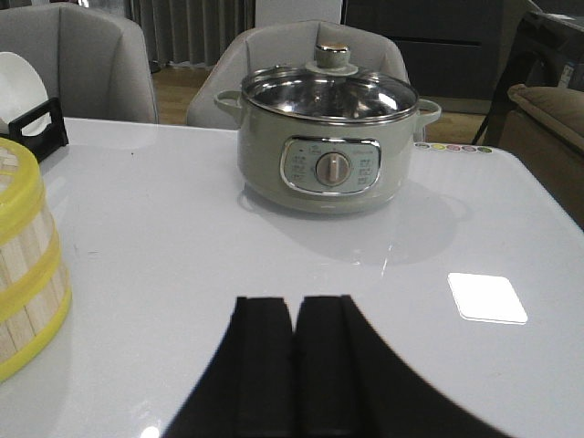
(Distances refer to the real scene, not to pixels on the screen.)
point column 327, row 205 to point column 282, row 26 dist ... 54.0 centimeters
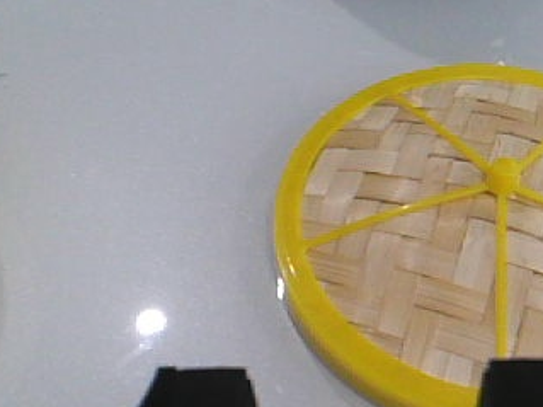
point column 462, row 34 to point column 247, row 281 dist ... 22.1 centimeters
